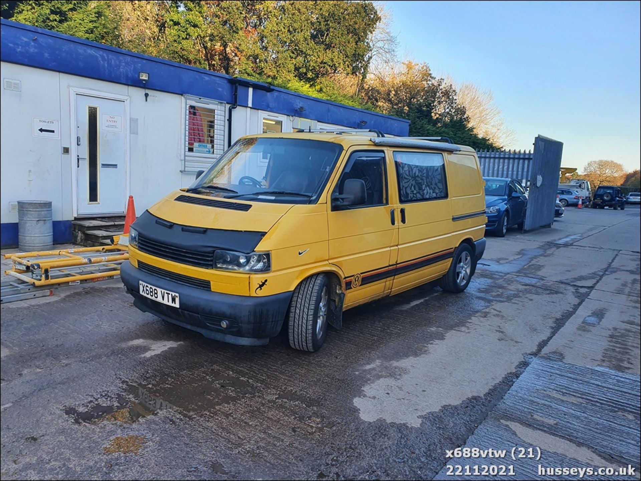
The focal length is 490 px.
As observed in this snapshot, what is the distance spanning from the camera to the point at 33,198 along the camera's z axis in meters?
7.78

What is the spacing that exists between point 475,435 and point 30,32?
8172 millimetres

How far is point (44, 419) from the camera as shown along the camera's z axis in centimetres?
322

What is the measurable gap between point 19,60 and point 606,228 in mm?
19287

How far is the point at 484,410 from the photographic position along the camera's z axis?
148 inches

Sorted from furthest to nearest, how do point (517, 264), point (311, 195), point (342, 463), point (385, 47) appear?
1. point (385, 47)
2. point (517, 264)
3. point (311, 195)
4. point (342, 463)

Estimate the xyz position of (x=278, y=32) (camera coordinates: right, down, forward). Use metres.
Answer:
(-2.11, -10.47, 24.78)

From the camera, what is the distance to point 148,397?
361 centimetres

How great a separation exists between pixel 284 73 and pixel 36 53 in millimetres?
18250

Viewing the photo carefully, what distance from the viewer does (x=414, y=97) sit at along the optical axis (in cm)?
3225

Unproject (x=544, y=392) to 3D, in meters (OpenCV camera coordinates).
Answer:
(1.87, 1.27, 4.10)

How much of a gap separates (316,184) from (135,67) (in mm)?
6230

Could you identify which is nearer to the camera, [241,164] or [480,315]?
[241,164]

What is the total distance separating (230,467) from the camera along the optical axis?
113 inches

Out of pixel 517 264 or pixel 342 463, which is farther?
pixel 517 264

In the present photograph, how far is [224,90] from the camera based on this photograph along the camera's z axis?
11.0 metres

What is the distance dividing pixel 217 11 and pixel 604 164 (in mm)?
24880

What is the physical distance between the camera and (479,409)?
3754 millimetres

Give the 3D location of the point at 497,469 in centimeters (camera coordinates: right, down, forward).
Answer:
(110, 142, 305)

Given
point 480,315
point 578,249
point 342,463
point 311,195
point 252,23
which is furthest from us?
point 252,23

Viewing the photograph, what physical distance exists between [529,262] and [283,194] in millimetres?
7647

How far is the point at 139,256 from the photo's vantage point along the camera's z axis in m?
4.60
